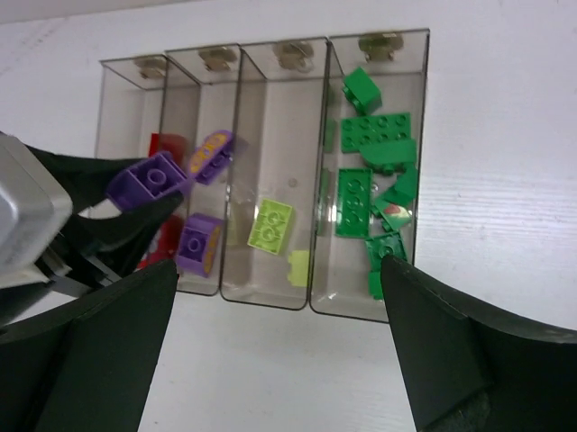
> If you had to move the green lego brick seen at (355, 180) by hand to line it up with the gripper, which sideways direction in the image would you move it?
Left.
> Can you tell me which way the gripper should slide sideways to line up with the purple lego seen at (155, 177)?
Left.
> In relation to the green lego brick seen at (355, 180), is the purple block seen at (211, 157) right or left in the image?
Left.
> do the fingertips overshoot the green lego brick seen at (355, 180) when the gripper goes 20cm forward?
Yes.
